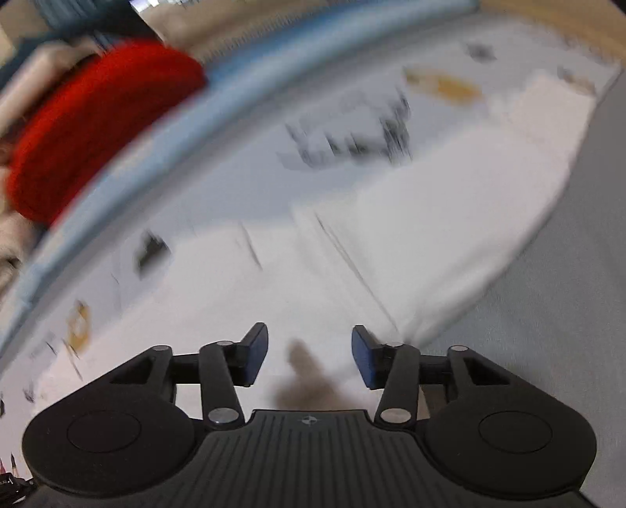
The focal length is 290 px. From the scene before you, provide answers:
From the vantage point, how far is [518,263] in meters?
0.189

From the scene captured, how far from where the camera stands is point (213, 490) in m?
0.035

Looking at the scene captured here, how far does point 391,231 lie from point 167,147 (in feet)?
1.469

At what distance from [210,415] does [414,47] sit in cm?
61.6

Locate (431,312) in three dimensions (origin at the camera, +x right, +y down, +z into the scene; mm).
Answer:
(88, 36, 199)

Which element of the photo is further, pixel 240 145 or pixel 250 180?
pixel 240 145

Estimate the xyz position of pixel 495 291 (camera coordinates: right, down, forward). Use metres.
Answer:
(0.138, 0.022, 0.187)

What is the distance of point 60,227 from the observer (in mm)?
507

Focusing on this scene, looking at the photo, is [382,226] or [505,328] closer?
[505,328]

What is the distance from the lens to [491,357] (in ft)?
0.545

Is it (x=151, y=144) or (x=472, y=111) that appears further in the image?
(x=151, y=144)

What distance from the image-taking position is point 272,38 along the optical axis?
2.229ft

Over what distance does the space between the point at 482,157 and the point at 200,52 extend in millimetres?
1090

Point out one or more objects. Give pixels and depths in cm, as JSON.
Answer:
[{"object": "garment", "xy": [430, 219], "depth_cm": 23.7}]

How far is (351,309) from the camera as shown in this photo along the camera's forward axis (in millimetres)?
222

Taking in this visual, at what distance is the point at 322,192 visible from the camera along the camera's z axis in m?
0.295

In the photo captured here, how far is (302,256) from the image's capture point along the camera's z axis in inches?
10.34

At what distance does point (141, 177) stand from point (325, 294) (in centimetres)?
43.2
